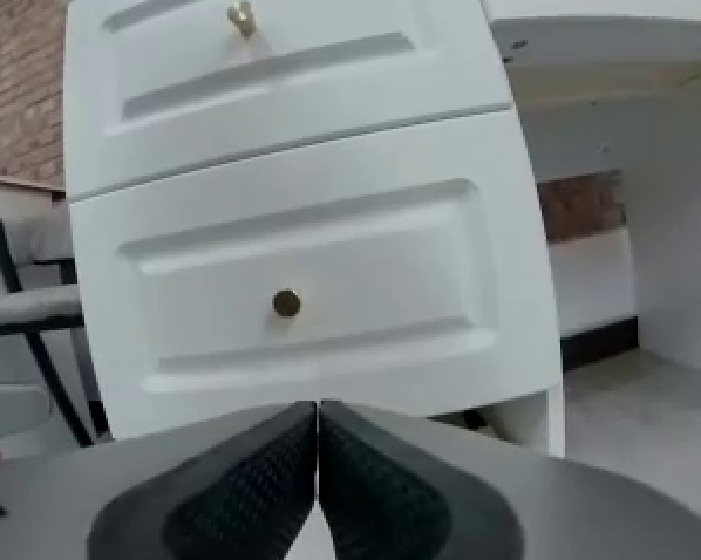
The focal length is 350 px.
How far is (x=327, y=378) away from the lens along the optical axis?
0.26m

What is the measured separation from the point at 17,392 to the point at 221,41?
0.938 feet

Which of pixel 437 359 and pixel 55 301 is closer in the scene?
pixel 437 359

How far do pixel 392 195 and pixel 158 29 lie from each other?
252 millimetres

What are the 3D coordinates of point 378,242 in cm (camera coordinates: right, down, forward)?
(2.0, -2.6, 25.0)

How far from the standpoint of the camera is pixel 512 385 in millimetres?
257

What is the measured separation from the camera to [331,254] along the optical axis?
25.1cm

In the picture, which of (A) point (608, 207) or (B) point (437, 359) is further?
(A) point (608, 207)

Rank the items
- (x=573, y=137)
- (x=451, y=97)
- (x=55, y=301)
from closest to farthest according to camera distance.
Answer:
(x=451, y=97)
(x=55, y=301)
(x=573, y=137)

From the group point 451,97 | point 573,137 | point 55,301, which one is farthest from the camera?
point 573,137

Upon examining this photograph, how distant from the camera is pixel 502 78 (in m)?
0.23

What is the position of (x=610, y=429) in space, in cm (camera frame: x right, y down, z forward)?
(55.2, 33.1, 66.0)

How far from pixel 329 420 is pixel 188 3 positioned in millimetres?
336

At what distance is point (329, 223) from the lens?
0.25m

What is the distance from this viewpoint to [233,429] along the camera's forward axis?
0.09m

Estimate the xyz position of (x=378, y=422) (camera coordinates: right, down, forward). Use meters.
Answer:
(0.008, 0.039, 0.096)

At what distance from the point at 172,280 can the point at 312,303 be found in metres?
0.11

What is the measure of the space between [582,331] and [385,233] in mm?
896

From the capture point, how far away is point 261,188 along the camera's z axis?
247 mm

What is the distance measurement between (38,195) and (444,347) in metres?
1.06

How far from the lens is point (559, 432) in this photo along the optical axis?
0.908 feet

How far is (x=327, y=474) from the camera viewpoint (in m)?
0.11
